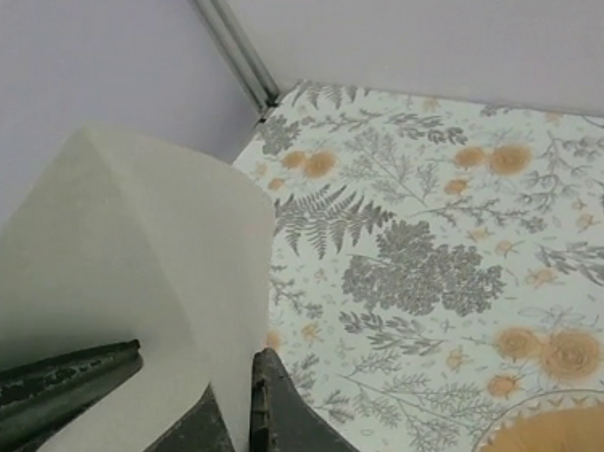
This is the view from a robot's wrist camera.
Question: I want to know how far the coffee filter near (128, 256) is from the camera. Measure in centimeters. Roughly is fine. Tell me briefly.
Answer: Roughly 13 cm from the viewpoint.

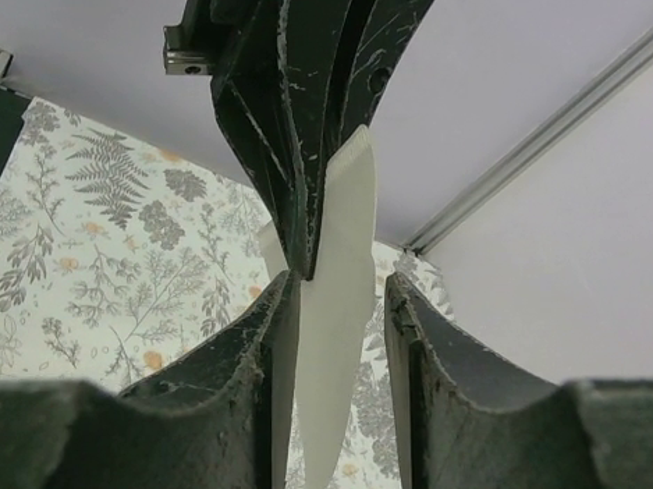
Question: I want to know how far the coffee filter near (341, 250) is from the camera. Measure in centimeters. Roughly is fine. Tell me briefly.
Answer: Roughly 20 cm from the viewpoint.

